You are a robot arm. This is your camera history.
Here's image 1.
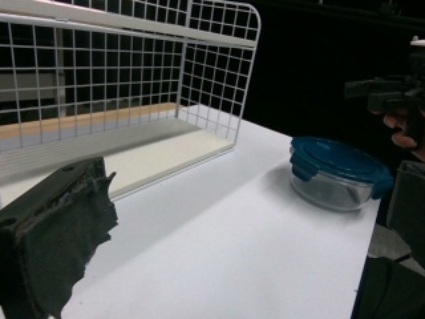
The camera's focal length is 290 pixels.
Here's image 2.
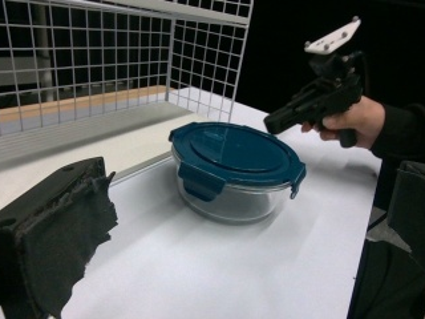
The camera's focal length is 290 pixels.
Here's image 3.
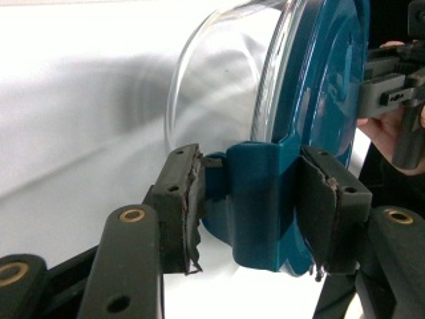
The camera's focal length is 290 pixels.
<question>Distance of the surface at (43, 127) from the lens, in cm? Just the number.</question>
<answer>14.8</answer>
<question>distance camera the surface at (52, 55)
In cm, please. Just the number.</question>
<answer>16.6</answer>
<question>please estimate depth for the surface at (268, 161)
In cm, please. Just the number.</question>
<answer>9.3</answer>
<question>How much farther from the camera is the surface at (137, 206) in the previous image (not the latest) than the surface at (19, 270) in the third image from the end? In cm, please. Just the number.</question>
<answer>25.9</answer>
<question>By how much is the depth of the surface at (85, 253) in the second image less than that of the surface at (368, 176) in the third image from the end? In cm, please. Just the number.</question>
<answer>31.6</answer>
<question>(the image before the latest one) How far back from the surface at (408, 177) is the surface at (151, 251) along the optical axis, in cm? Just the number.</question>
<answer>18.0</answer>
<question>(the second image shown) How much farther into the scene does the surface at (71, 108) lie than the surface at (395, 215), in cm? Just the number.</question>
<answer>42.4</answer>
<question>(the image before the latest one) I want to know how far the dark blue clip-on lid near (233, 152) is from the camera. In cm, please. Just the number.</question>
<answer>31.3</answer>
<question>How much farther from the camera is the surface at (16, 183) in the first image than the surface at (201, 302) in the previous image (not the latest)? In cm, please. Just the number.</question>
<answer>9.5</answer>
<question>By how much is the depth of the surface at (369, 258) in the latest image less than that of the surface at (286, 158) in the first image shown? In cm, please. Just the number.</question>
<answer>50.1</answer>
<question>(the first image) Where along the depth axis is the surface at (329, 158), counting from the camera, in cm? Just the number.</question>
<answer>41.8</answer>
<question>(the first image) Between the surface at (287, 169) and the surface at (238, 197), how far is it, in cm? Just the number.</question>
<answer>16.0</answer>
